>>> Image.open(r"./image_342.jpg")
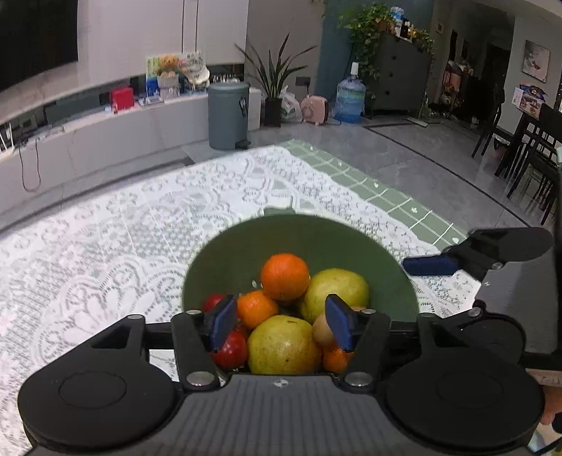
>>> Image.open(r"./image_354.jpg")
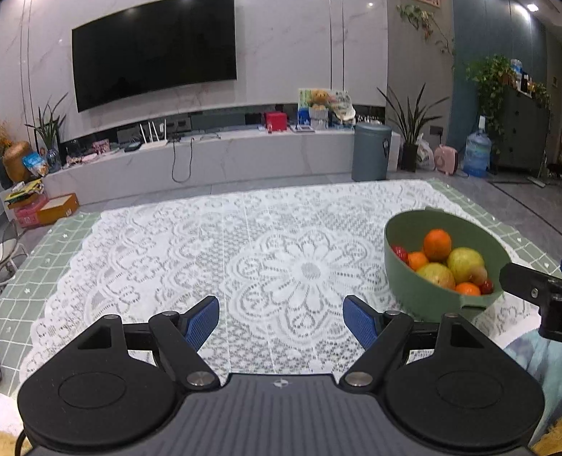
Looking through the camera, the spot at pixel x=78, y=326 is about 29 centimetres away.
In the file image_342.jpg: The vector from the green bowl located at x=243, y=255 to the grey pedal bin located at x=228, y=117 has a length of 140 centimetres.
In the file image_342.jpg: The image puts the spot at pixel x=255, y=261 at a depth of 29 centimetres.
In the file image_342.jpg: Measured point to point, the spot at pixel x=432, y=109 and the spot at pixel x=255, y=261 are 446 centimetres apart.
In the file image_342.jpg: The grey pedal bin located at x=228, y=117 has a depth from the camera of 147 centimetres.
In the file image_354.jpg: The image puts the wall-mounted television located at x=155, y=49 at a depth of 139 centimetres.
